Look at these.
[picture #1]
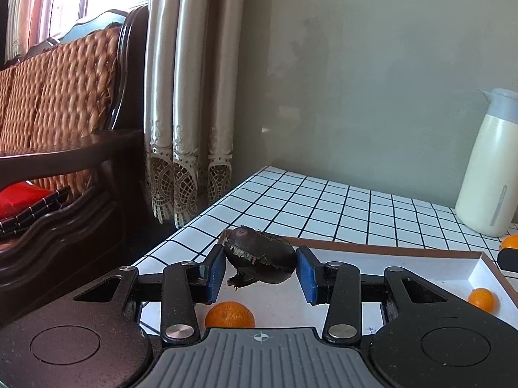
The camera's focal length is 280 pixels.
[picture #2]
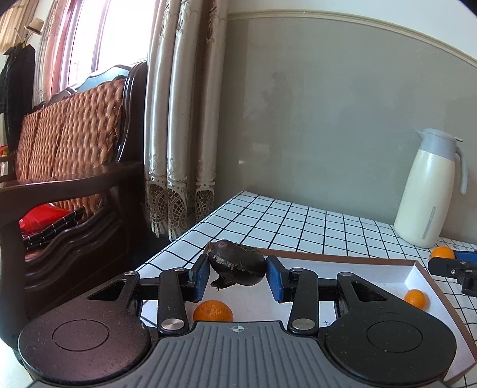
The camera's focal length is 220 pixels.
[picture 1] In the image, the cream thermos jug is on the right.
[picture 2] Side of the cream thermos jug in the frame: right.
